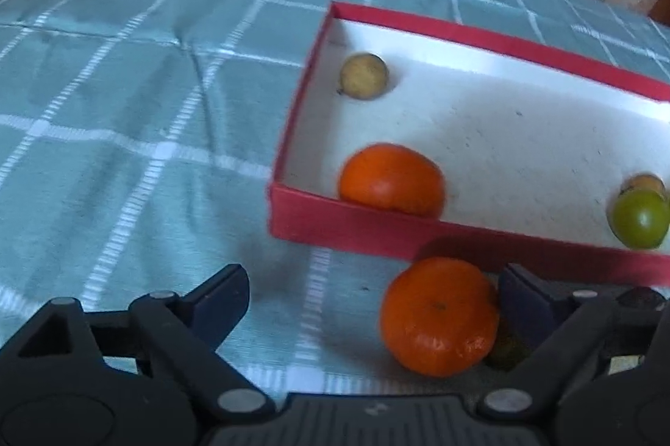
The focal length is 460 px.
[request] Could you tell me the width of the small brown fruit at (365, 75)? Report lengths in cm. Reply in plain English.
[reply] The true width of the small brown fruit at (365, 75) is 3.0cm.
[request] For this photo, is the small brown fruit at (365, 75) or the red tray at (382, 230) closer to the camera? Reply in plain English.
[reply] Looking at the small brown fruit at (365, 75) and the red tray at (382, 230), the camera sits closer to the red tray.
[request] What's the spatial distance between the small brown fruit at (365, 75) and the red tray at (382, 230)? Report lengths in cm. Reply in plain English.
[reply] The actual distance between the small brown fruit at (365, 75) and the red tray at (382, 230) is close to 11.5cm.
